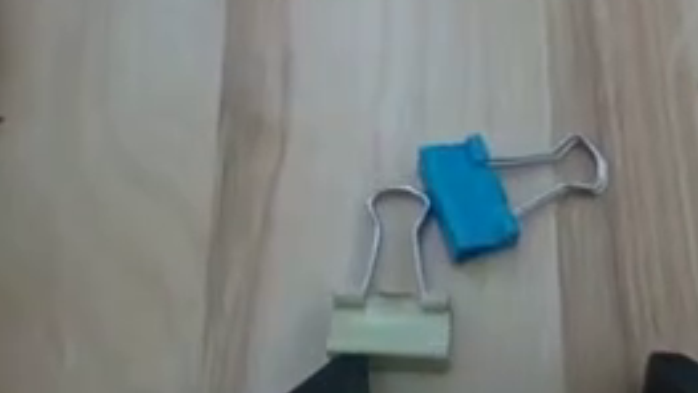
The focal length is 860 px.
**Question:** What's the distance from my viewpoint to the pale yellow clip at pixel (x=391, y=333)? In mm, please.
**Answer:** ~110mm.

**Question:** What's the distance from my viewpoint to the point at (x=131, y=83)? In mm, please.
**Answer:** ~128mm.

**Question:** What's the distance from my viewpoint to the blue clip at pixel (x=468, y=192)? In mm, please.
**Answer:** ~114mm.

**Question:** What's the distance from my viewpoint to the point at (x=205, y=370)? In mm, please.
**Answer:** ~114mm.

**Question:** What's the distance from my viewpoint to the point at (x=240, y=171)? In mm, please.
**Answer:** ~122mm.

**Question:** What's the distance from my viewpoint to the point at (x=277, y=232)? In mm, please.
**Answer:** ~119mm.

